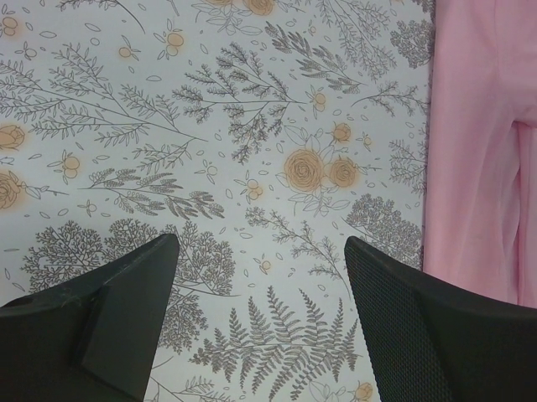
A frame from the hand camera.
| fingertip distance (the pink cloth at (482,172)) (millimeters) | 340 |
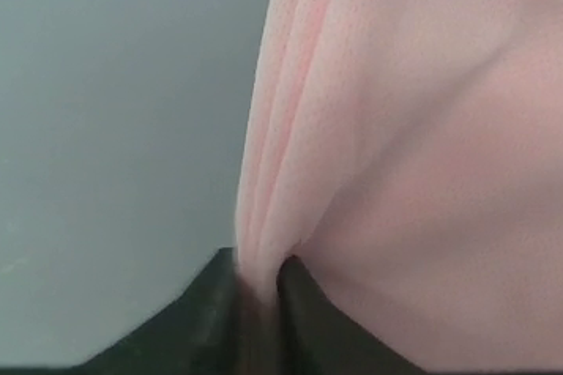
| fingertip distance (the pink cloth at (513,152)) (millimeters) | 72 |
